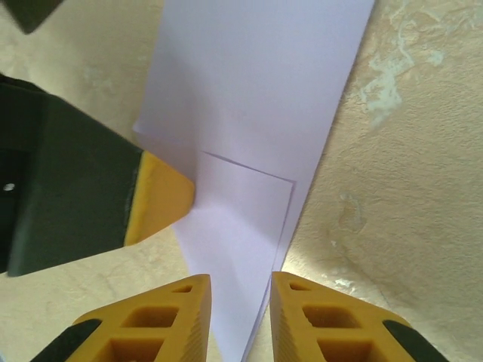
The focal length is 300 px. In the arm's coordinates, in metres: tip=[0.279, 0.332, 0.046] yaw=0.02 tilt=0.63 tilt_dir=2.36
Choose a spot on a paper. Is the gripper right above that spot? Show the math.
Paper: at (249, 75)
Spot straight below the gripper: (279, 258)
Error right in the image ≈ -0.012 m
Error up in the image ≈ 0.076 m
Image right, in the arm's axes = (cos(yaw), sin(yaw)) = (cos(0.02), sin(0.02)) = (1.000, 0.020)
Image up, in the arm's axes = (-sin(yaw), cos(yaw)) = (-0.020, 1.000)
Move = error right × image right + error up × image up = -0.012 × (1.000, 0.020) + 0.076 × (-0.020, 1.000) = (-0.014, 0.076) m
New position = tip + move = (0.279, 0.332) + (-0.014, 0.076) = (0.265, 0.408) m
Length of the move = √((-0.014)² + 0.076²) = 0.077 m
Lined up (within 0.02 m)? 0.077 ≥ 0.02, so no
